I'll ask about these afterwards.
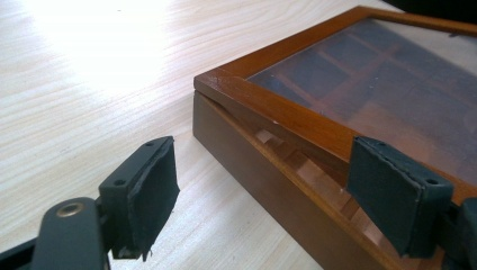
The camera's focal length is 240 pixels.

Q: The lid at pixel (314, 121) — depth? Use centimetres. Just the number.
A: 14.6
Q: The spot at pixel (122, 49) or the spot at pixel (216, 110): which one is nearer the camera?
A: spot at pixel (216, 110)
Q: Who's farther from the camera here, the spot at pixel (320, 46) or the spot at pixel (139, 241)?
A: spot at pixel (320, 46)
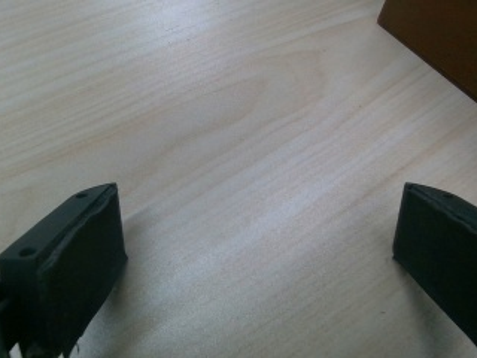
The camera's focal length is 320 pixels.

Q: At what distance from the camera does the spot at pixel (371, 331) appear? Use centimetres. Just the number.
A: 9.1
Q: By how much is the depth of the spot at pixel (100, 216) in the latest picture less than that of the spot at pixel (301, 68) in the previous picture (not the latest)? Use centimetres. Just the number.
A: 13.1
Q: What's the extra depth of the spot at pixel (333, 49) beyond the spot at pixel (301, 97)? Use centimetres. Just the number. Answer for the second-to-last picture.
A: 5.3
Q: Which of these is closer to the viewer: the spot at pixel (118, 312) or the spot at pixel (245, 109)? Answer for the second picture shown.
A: spot at pixel (118, 312)
